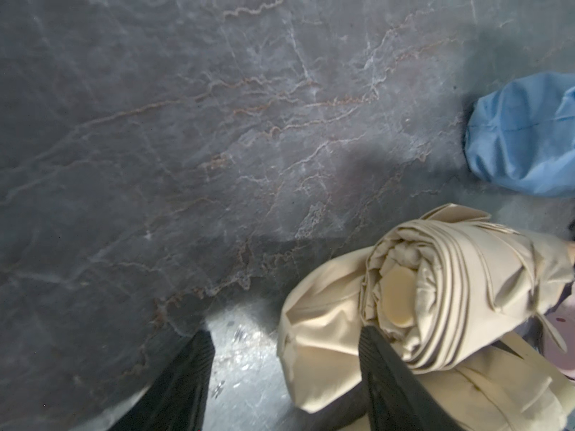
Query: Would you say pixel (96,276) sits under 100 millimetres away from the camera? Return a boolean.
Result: True
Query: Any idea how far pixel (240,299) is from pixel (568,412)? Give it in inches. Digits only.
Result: 8.1
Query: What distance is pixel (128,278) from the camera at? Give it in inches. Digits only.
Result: 3.2
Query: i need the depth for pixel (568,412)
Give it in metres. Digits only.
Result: 0.148
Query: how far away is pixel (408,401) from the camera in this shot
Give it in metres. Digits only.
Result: 0.063
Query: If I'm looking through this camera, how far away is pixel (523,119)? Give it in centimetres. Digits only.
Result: 13.8
